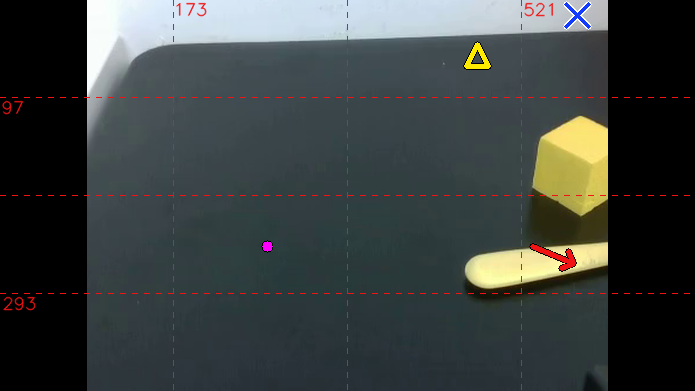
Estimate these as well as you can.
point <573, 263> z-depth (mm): 344
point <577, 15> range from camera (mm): 554
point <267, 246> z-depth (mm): 372
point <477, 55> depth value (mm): 530
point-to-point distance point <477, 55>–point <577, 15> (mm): 91
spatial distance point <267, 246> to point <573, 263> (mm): 156
